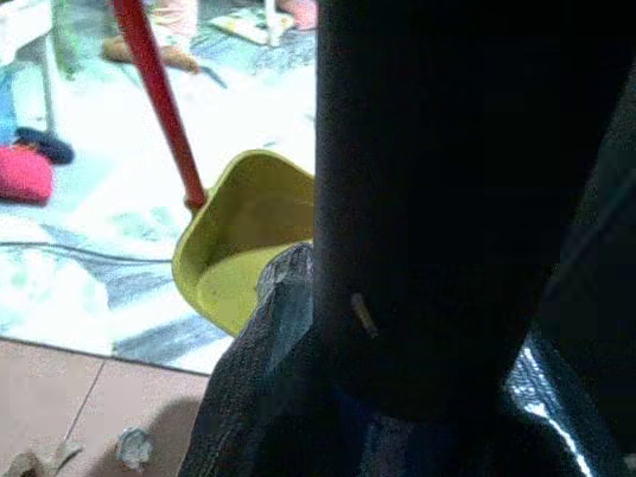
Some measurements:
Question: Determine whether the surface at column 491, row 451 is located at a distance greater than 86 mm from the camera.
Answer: No.

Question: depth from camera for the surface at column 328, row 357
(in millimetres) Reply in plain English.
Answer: From where the picture was taken, the surface at column 328, row 357 is about 63 mm away.

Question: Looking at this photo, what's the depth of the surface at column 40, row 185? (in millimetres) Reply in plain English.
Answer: The surface at column 40, row 185 sits 1154 mm from the camera.

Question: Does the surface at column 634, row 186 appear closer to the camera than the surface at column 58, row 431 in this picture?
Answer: Yes.

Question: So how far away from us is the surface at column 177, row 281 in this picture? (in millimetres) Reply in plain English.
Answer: The surface at column 177, row 281 sits 598 mm from the camera.

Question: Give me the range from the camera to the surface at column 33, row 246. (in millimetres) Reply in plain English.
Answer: The distance between the lens and the surface at column 33, row 246 is 1066 mm.

